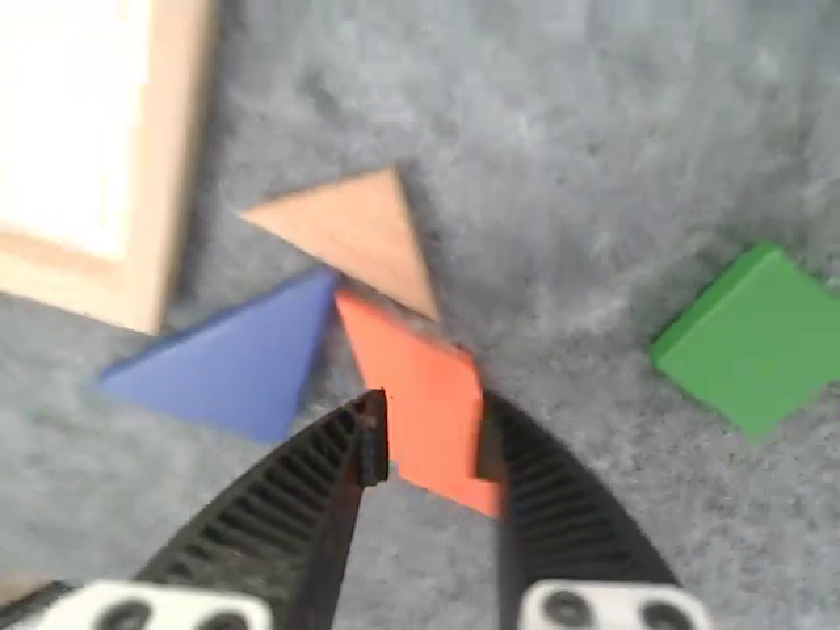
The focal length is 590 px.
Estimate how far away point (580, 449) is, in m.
0.152
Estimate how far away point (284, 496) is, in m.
0.093
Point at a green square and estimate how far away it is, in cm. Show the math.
Pixel: (754, 334)
Edges: (706, 289), (810, 397)
Span in the image = sqrt((810 - 706)**2 + (397 - 289)**2) = 150 px
Real span ~ 3.5 cm
Distance = focal length * real span / span in the image = 590 * 3.5 / 150 = 13.8 cm
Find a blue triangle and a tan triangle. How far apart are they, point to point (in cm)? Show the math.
Blue triangle: at (230, 368), depth ~ 13.6 cm
Tan triangle: at (353, 231), depth ~ 12.2 cm
Offset in the image plane ~ 4.2 cm
Depth offset = 13.6 - 12.2 = 1.4 cm
Distance = sqrt(offset in the image plane**2 + depth offset**2) = sqrt(4.2**2 + 1.4**2) = 4.4 cm
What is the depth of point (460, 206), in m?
0.127
